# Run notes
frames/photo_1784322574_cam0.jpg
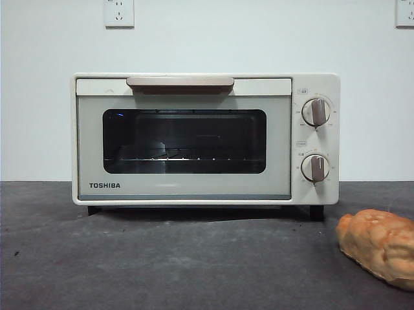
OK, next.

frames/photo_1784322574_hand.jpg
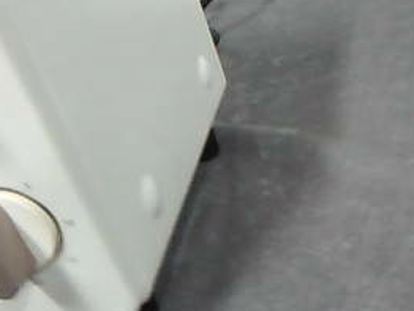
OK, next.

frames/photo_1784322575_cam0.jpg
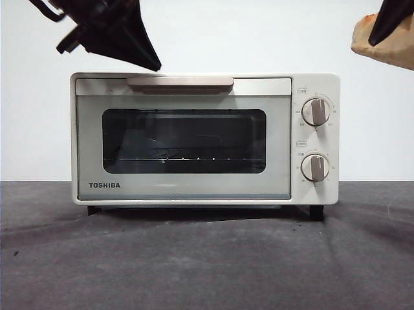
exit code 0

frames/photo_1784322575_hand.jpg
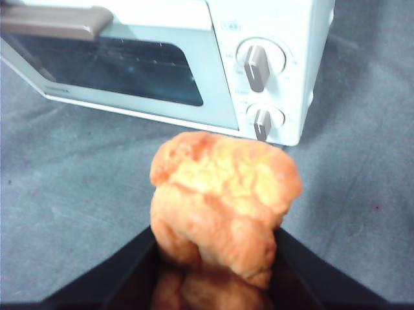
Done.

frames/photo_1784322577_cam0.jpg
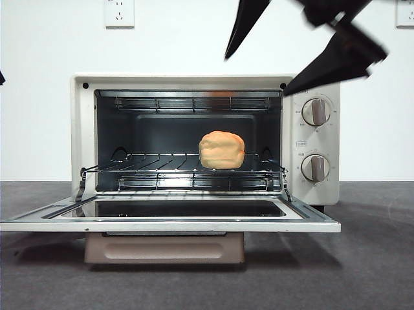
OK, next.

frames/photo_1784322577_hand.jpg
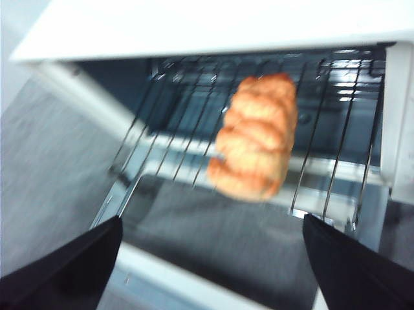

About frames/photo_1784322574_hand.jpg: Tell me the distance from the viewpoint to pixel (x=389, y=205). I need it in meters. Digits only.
0.345
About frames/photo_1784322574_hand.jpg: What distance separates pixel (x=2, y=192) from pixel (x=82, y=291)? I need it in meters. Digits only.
0.050
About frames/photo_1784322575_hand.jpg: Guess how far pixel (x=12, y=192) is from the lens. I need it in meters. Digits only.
0.399
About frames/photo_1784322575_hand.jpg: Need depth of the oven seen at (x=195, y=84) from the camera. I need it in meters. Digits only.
0.282
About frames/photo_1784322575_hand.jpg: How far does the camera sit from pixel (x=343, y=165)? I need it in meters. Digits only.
0.322
